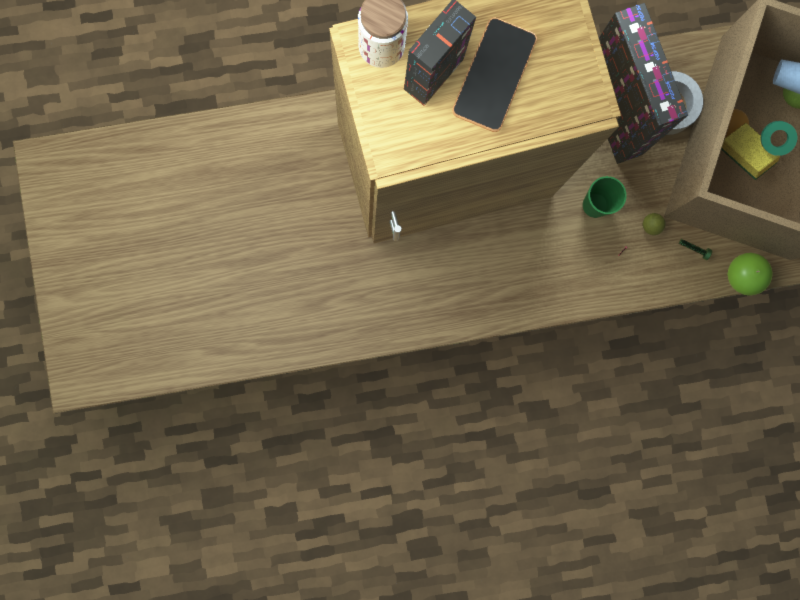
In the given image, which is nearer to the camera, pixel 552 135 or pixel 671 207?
pixel 552 135

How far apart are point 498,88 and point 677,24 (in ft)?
4.72

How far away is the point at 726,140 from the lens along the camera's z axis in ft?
6.78

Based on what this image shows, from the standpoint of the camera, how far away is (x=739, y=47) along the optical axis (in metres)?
2.00

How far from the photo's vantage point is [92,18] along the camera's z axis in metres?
2.78

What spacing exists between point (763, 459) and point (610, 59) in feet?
4.07

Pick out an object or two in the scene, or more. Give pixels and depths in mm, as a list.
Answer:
- phone [494,74]: 1577 mm
- jar [382,31]: 1444 mm

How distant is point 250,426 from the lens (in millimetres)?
2708

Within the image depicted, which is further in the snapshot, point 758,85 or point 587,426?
point 587,426

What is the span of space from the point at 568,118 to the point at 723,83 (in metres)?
0.59

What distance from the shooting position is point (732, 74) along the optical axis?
1.99m

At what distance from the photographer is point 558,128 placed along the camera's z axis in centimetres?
158.2

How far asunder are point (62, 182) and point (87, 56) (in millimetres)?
774

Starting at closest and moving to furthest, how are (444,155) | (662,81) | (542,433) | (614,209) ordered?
(444,155) → (662,81) → (614,209) → (542,433)

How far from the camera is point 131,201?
6.947ft

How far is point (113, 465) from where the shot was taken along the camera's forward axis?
8.822 feet

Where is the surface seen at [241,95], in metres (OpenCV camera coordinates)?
(-0.396, -0.511, 2.779)

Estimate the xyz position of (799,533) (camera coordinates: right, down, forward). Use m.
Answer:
(0.982, 0.574, 2.731)
